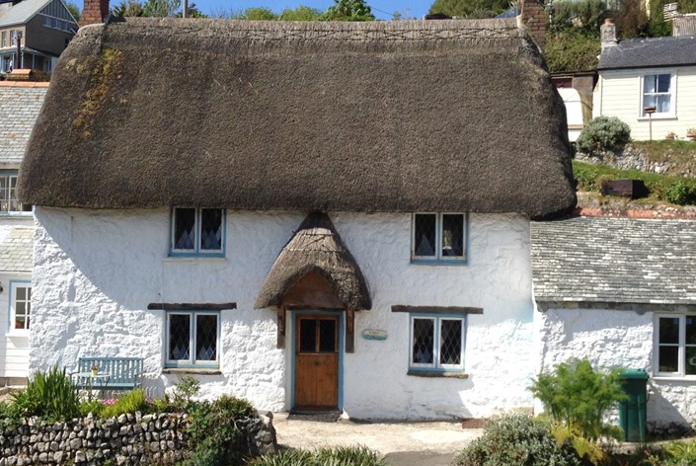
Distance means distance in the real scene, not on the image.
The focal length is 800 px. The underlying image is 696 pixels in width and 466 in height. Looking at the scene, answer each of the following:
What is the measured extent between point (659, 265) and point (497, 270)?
301cm

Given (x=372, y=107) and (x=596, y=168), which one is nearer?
(x=372, y=107)

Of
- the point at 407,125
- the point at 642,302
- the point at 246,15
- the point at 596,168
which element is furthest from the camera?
the point at 246,15

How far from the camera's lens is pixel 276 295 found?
1507 cm

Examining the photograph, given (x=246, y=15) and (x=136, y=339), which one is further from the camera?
(x=246, y=15)

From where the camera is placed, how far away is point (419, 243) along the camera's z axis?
16.3m

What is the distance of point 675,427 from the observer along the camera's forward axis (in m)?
14.3

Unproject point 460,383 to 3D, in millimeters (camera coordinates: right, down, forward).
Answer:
(2229, 2982, 15748)

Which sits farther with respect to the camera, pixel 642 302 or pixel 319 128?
pixel 319 128

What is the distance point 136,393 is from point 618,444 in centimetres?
803

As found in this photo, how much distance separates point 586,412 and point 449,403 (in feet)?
13.6

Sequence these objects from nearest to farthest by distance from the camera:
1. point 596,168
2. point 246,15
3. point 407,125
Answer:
point 407,125 < point 596,168 < point 246,15

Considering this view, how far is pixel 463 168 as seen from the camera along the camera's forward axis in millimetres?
15953

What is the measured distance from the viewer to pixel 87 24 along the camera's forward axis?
19002 millimetres

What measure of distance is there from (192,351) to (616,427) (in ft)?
27.4

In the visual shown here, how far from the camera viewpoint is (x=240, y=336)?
16149 mm

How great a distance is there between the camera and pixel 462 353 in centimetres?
1587

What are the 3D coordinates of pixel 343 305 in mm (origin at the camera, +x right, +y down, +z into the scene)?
(-96, 1416, 15527)

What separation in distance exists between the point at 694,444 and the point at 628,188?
38.9ft

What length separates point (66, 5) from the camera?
69.7m

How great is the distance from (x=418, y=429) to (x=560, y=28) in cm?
3423

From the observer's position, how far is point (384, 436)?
1475 centimetres

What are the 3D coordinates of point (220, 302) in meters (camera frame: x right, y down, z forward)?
(-2.60, 1.42, 16.20)
